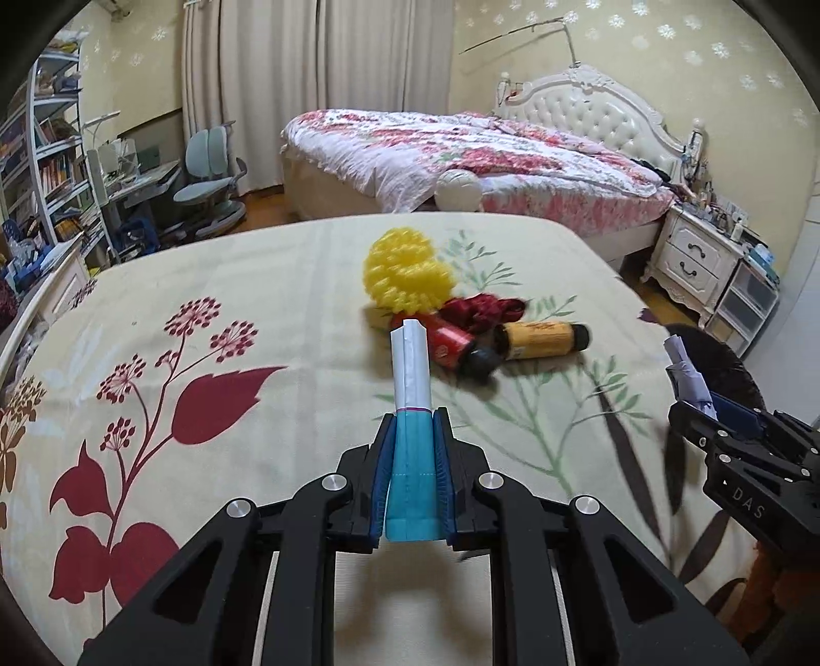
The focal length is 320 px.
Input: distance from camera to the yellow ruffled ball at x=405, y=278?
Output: about 7.0 in
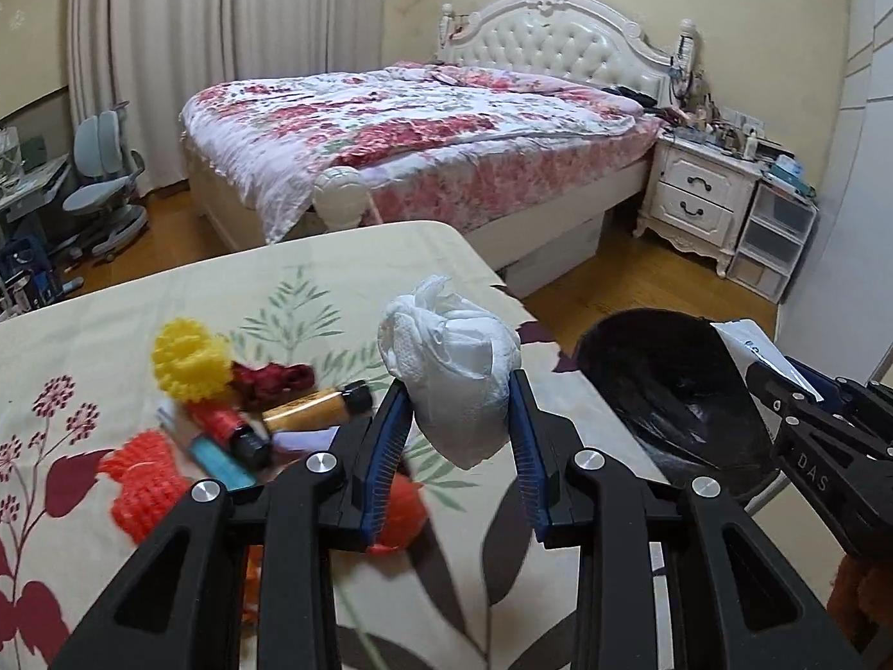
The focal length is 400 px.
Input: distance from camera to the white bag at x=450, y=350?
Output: about 4.3 in
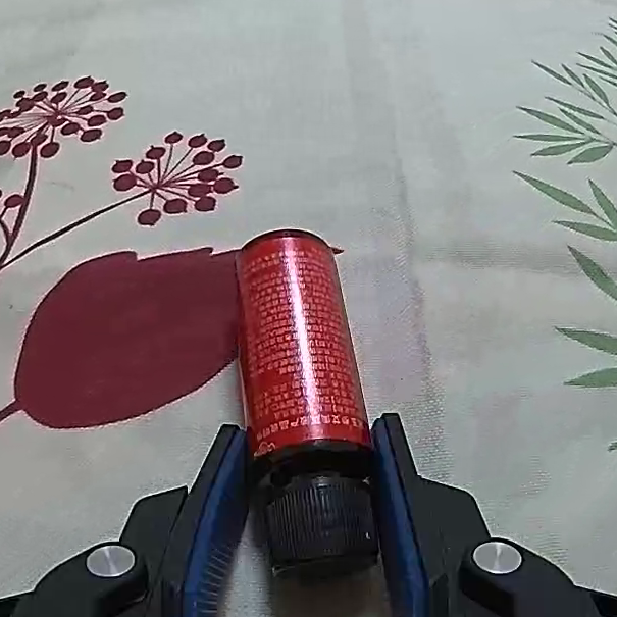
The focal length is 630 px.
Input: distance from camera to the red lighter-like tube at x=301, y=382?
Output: about 4.5 in
